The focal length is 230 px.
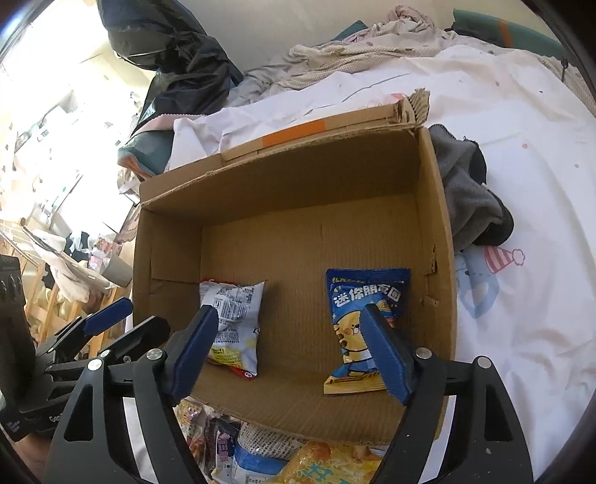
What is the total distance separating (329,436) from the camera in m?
0.100

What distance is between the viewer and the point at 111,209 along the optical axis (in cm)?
201.3

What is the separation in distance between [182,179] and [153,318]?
222 millimetres

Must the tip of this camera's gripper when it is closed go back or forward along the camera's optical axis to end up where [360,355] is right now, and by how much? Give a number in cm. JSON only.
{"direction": "forward", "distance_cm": 2.4}

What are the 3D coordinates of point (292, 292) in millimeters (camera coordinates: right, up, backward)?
(3, -44, -228)

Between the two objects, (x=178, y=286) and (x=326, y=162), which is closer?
(x=326, y=162)

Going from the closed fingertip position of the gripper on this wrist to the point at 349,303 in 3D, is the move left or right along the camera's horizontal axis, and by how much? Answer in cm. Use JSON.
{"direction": "right", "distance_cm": 4.7}

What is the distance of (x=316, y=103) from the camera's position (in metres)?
0.510

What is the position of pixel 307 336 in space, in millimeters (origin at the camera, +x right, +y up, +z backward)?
(18, -85, -210)

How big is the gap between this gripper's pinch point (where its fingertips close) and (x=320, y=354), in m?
0.099

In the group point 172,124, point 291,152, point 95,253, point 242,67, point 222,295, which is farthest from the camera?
point 95,253

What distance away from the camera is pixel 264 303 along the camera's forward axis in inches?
9.41

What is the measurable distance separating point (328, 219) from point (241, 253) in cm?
10.8

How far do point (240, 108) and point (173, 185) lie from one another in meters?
0.449

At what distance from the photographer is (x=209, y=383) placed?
0.175 metres

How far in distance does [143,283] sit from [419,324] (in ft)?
0.911

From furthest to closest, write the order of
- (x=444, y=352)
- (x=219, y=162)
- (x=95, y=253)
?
1. (x=95, y=253)
2. (x=219, y=162)
3. (x=444, y=352)

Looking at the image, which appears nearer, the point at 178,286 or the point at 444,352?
the point at 444,352

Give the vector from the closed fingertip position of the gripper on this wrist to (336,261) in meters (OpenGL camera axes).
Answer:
(0.044, 0.023, -0.084)

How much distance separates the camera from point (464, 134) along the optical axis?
0.241 metres

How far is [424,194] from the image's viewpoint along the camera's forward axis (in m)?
0.138

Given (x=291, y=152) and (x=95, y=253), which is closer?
(x=291, y=152)

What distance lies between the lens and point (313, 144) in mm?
130

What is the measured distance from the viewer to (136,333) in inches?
4.22

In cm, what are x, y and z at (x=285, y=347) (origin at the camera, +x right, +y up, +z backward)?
(-0.4, -10.0, -21.6)

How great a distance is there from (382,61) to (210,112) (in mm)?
571

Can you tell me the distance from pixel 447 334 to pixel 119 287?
1770mm
